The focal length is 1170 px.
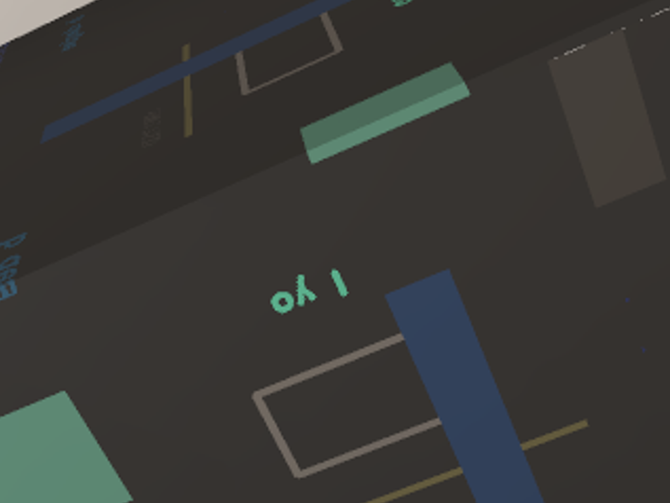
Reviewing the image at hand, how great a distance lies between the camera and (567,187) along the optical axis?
0.094 metres

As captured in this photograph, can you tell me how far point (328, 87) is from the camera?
0.331 ft

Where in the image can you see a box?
(345, 360)

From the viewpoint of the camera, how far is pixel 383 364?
99 mm

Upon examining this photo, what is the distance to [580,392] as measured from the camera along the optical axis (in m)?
0.103

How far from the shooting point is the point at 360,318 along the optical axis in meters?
0.097

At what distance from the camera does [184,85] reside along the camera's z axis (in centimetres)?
11.8
